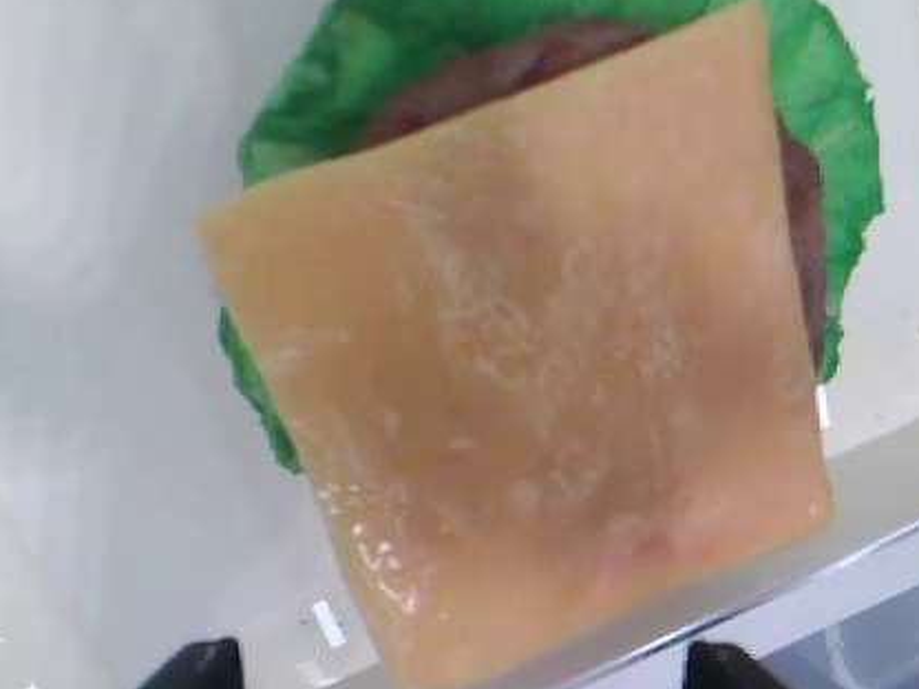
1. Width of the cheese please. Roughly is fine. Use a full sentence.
The width of the cheese is 81 mm.
